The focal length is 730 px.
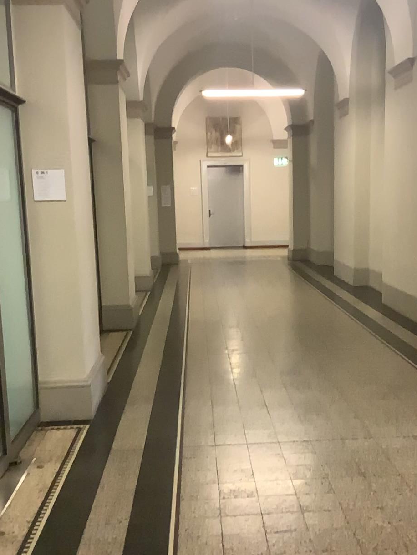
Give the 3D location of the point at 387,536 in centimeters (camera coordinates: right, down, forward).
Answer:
(80, 117, 318)

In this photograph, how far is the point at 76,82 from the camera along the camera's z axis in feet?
16.3

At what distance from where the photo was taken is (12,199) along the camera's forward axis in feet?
16.2

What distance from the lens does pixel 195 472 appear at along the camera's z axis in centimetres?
407

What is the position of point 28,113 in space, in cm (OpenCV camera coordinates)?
(-120, -109, 498)

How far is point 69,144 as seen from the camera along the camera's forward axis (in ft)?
16.3

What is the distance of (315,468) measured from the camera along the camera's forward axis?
4.03 m

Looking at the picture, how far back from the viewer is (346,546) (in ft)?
10.2

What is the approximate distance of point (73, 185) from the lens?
4999mm

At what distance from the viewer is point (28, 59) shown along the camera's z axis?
4.92 m

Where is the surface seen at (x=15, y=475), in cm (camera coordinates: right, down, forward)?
(-106, 109, 402)

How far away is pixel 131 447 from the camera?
451 centimetres
